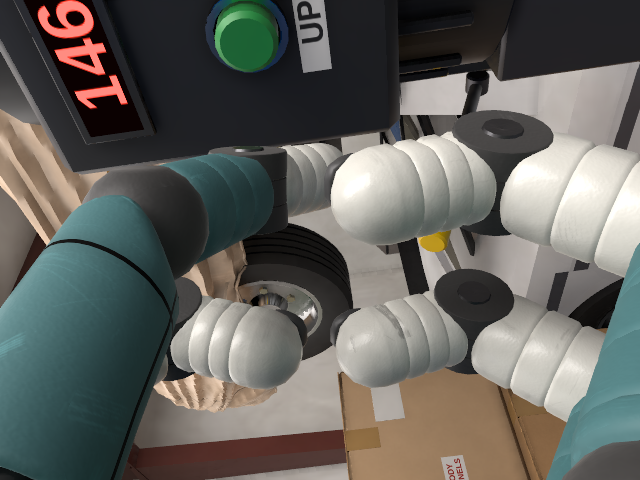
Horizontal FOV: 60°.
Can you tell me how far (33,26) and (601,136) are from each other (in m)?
1.544

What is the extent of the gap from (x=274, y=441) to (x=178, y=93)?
204.53 inches

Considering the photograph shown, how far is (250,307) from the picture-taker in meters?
0.115

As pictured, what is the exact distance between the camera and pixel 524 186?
0.085 meters

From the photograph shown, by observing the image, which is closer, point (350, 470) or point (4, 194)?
point (350, 470)

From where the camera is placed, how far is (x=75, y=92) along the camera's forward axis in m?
0.226

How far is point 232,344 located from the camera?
108mm

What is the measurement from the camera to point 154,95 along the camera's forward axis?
9.18 inches

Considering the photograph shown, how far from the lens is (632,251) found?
0.078 meters

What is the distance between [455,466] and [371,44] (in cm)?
149.1

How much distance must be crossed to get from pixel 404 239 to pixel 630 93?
61.04 inches

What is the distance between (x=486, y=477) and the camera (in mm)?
1469

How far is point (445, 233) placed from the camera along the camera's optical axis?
1.091 feet

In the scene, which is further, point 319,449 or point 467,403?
point 319,449

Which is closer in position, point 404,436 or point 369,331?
point 369,331

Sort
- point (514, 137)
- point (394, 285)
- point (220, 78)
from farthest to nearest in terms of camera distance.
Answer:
1. point (394, 285)
2. point (220, 78)
3. point (514, 137)

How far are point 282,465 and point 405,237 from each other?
5468 mm

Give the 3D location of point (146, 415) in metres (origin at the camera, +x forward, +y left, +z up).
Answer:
(5.792, 1.818, -1.839)

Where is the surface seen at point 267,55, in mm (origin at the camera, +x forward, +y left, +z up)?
(211, 20, 70)

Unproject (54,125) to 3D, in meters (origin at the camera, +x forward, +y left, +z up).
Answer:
(0.240, 0.115, 0.050)

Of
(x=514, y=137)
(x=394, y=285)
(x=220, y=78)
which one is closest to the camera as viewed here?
(x=514, y=137)

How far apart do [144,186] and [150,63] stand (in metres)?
0.164

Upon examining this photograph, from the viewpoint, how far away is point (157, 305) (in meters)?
0.067
